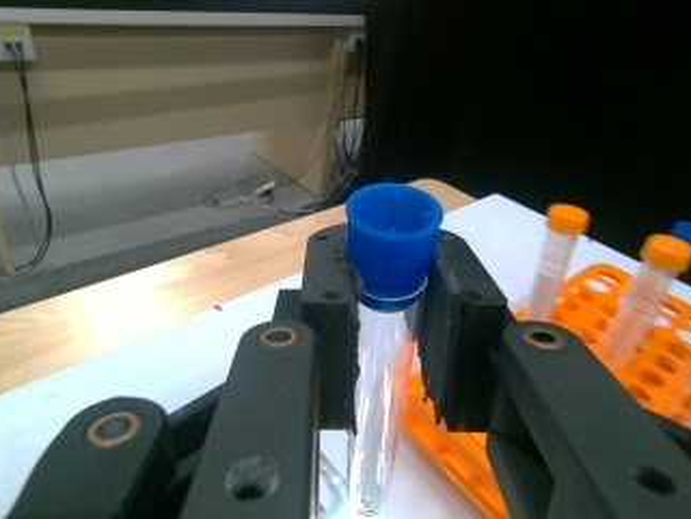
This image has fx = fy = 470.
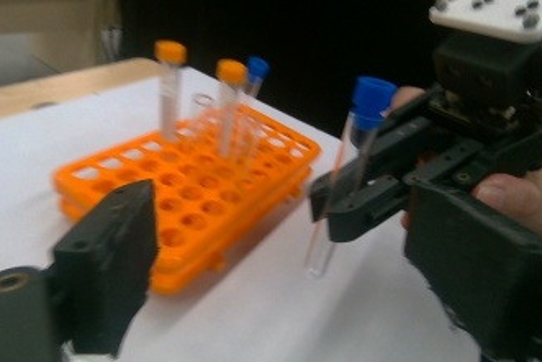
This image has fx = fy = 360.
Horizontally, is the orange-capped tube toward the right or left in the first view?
right

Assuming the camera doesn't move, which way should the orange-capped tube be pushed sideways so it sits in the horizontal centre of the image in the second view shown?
right

